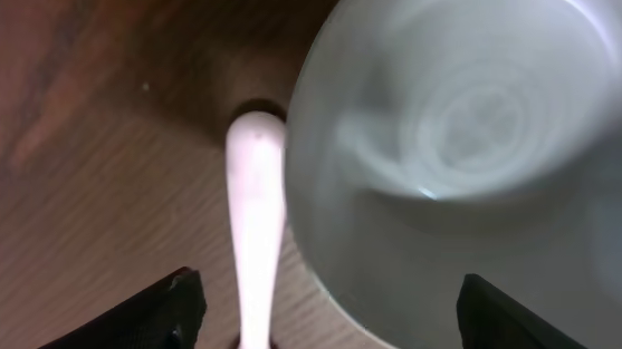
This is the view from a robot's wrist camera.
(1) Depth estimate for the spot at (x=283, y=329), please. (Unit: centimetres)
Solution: 16.1 cm.
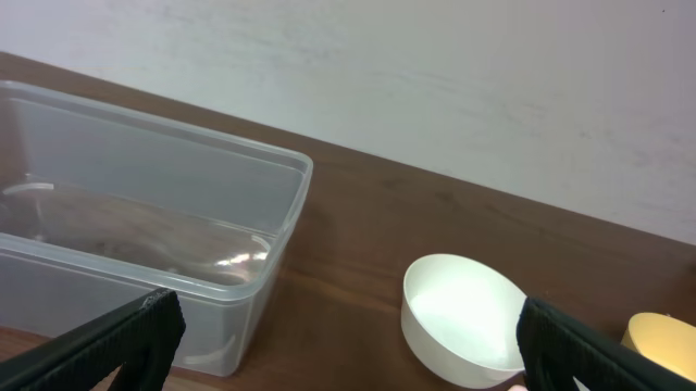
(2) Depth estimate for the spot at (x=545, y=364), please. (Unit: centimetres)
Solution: 8.3 cm.
